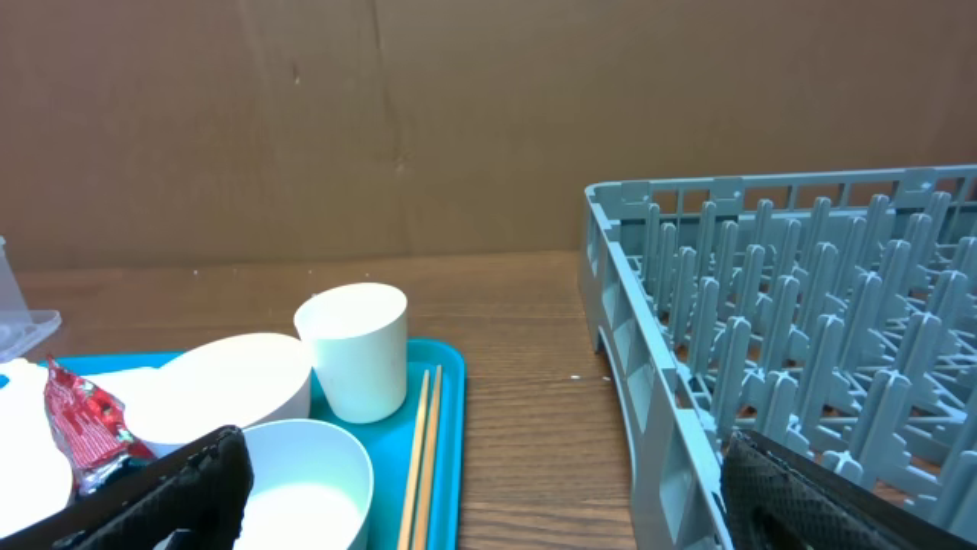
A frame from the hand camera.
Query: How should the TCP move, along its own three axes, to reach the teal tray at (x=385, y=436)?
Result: In the gripper's frame, the offset from the fingertips to the teal tray at (x=385, y=436) is 7.2 centimeters to the left, 18.2 centimeters down and 20.1 centimeters forward.
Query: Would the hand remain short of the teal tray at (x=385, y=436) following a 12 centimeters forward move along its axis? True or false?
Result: True
